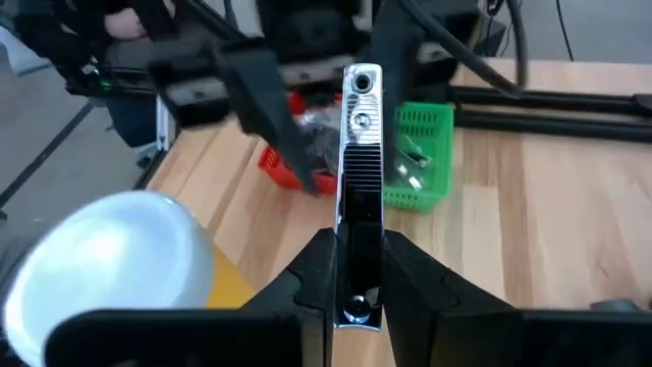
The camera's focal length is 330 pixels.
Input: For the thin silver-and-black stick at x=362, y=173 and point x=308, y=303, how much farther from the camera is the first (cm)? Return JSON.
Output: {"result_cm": 4.2}
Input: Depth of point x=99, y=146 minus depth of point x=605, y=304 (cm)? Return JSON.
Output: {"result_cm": 146.1}
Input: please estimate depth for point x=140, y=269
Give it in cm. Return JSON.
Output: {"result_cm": 18.4}
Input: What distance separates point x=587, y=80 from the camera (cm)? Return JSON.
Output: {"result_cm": 52.4}
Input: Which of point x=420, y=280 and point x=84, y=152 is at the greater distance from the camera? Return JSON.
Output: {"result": "point x=84, y=152"}
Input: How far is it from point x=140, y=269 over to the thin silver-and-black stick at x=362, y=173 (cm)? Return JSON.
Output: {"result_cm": 15.0}
